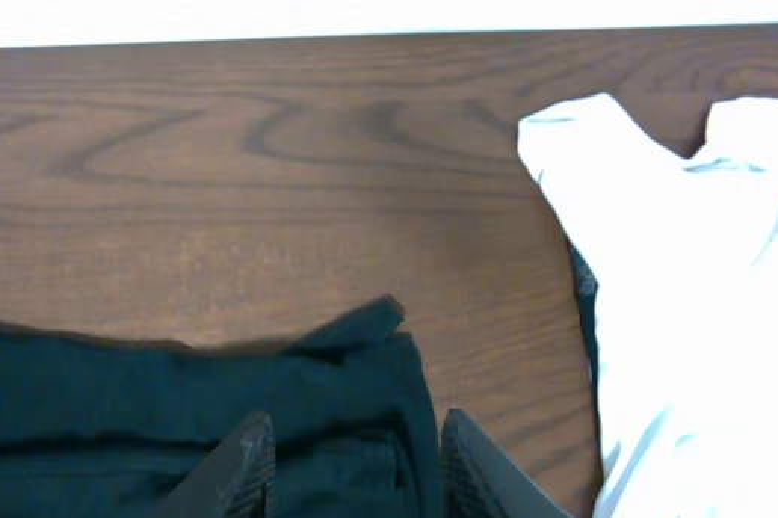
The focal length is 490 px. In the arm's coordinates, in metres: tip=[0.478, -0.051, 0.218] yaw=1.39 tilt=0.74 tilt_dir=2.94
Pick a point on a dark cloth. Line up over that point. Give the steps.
Dark cloth: at (47, 431)
Going straight down, the gripper lands at: (350, 434)
Error right in the image ≈ -0.189 m
Error up in the image ≈ 0.000 m
Image right, in the arm's axes = (cos(yaw), sin(yaw)) = (cos(1.39), sin(1.39)) = (0.180, 0.984)
Image up, in the arm's axes = (-sin(yaw), cos(yaw)) = (-0.984, 0.180)
Move = error right * image right + error up * image up = -0.189 * (0.180, 0.984) + 0.000 * (-0.984, 0.180) = (-0.034, -0.186) m
Target = tip + move = (0.478, -0.051) + (-0.034, -0.186) = (0.444, -0.237) m
Distance to move = sqrt((-0.034)^2 + (-0.186)^2) = 0.189 m
Lined up to begin with (within 0.02 m)? 0.189 >= 0.02, so no
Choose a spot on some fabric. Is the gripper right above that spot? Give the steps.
Fabric: at (704, 233)
Going straight down, the gripper lands at: (350, 434)
Error right in the image ≈ 0.228 m
Error up in the image ≈ 0.127 m
Image right, in the arm's axes = (cos(yaw), sin(yaw)) = (cos(1.39), sin(1.39)) = (0.180, 0.984)
Image up, in the arm's axes = (-sin(yaw), cos(yaw)) = (-0.984, 0.180)
Move = error right * image right + error up * image up = 0.228 * (0.180, 0.984) + 0.127 * (-0.984, 0.180) = (-0.084, 0.247) m
Target = tip + move = (0.478, -0.051) + (-0.084, 0.247) = (0.394, 0.196) m
Distance to move = sqrt((-0.084)^2 + 0.247^2) = 0.261 m
Lined up (within 0.02 m)? 0.261 >= 0.02, so no
